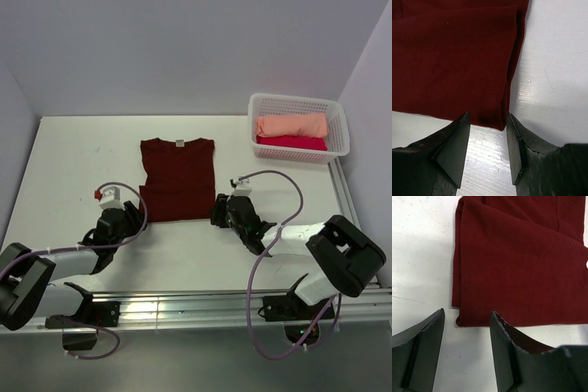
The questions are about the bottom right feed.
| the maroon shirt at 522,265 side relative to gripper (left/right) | right |
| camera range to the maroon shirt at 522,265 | 20.8 centimeters |
